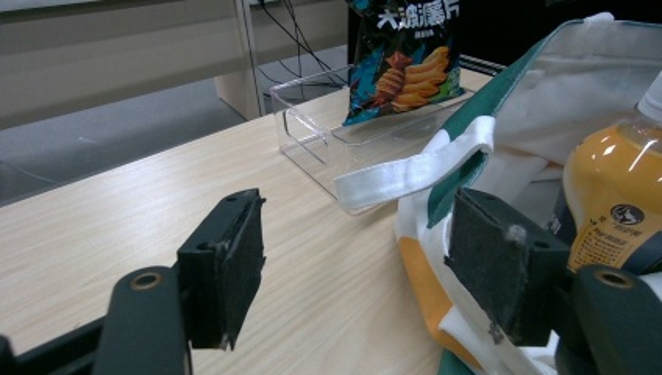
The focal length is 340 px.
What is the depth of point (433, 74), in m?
0.387
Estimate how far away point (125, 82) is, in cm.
132.0
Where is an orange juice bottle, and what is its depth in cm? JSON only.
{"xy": [612, 172], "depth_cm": 15.4}
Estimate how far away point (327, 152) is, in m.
0.317
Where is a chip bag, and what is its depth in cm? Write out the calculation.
Pixel: (405, 71)
Edges: (355, 62), (458, 62)
Size in pixels = 458 − 355 = 103 px
True size ≈ 12.3 cm
Distance = focal length × true size ÷ size in pixels = 340 × 12.3 ÷ 103 = 40.6 cm
